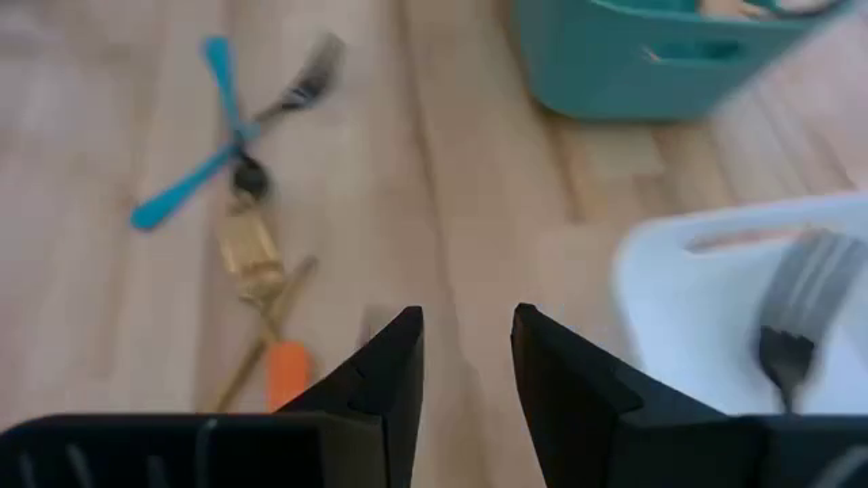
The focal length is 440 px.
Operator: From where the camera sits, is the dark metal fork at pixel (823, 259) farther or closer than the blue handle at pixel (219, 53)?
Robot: closer
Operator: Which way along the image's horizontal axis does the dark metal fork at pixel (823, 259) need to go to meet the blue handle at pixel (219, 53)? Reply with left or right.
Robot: left
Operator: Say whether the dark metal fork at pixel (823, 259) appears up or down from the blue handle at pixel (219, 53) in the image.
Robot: down
